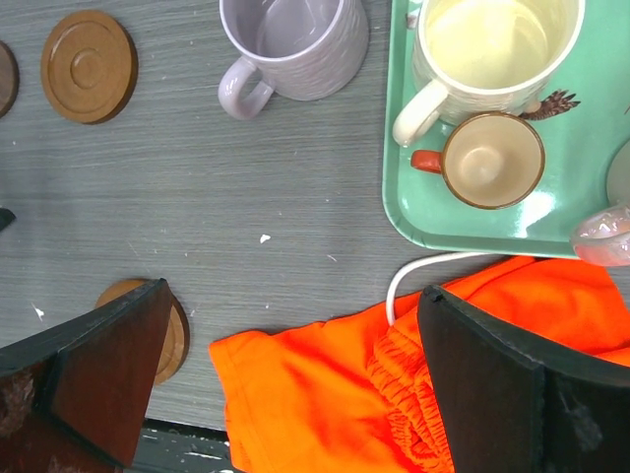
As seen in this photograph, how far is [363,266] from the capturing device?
0.37 metres

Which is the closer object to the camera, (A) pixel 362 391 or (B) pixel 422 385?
(B) pixel 422 385

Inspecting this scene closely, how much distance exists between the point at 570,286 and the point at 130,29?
0.45m

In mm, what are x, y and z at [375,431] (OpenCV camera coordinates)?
(50, 163, 356)

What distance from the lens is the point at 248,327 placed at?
1.312ft

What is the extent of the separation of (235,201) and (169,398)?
21.2 centimetres

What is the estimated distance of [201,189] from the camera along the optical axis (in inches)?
15.88

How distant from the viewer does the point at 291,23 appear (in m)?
0.37

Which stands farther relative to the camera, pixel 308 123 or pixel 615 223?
pixel 308 123

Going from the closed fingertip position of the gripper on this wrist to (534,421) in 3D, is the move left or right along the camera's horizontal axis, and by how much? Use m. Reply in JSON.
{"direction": "right", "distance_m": 0.049}

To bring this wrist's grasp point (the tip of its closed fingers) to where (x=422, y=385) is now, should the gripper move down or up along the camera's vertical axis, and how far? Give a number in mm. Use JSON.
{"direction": "down", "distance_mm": 87}

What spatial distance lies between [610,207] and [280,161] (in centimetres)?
25.4

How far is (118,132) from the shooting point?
421 mm

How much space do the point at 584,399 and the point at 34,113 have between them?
533 mm

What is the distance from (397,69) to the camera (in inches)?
13.71

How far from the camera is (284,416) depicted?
37.0 cm

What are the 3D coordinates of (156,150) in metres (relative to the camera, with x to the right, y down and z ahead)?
(-0.156, -0.085, 0.412)

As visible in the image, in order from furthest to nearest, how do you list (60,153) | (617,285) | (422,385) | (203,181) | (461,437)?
1. (60,153)
2. (203,181)
3. (617,285)
4. (422,385)
5. (461,437)

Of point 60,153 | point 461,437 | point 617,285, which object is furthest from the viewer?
point 60,153

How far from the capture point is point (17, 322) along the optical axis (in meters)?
0.47

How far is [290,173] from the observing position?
0.38 m

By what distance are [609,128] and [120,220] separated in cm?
43.4

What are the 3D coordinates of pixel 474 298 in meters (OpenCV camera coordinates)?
(0.123, 0.047, 0.331)

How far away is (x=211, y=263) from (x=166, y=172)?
9.9cm

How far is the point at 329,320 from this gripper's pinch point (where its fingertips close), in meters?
0.24

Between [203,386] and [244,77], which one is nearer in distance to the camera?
[244,77]

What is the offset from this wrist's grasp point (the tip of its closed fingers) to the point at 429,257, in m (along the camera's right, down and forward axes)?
(0.102, -0.002, 0.205)
